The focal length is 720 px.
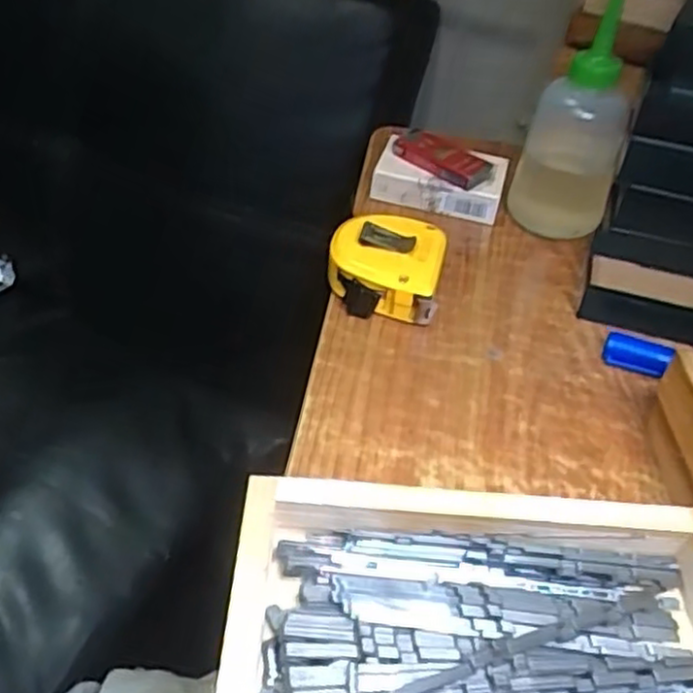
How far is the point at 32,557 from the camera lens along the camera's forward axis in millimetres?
686

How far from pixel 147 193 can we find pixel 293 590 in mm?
698

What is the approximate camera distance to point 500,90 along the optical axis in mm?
776

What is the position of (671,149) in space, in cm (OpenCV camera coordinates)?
(19.3, -11.7, 42.7)

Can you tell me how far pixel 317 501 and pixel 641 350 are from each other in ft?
0.706

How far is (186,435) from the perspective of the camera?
31.85 inches

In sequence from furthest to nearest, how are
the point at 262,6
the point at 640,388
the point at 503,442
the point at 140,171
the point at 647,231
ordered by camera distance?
the point at 140,171
the point at 262,6
the point at 647,231
the point at 640,388
the point at 503,442

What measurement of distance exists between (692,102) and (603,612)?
0.927ft

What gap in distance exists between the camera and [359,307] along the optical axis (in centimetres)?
42.1

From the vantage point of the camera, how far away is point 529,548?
11.93 inches

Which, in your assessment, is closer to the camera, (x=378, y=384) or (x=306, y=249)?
(x=378, y=384)

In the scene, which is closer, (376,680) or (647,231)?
(376,680)

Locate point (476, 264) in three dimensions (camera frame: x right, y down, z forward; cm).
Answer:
(8.5, -5.4, 47.4)

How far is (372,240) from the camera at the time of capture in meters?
0.430

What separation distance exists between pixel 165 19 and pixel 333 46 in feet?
0.771

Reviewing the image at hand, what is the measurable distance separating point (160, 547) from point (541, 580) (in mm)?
500

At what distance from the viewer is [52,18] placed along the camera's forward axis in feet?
2.937

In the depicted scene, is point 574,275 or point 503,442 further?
point 574,275

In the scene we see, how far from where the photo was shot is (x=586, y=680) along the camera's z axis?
0.855 ft

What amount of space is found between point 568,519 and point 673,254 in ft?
0.800

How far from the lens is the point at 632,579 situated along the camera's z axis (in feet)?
0.992

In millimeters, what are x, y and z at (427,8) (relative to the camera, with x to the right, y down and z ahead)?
(83, -346, 736)

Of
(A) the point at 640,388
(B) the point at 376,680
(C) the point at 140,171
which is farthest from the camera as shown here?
(C) the point at 140,171
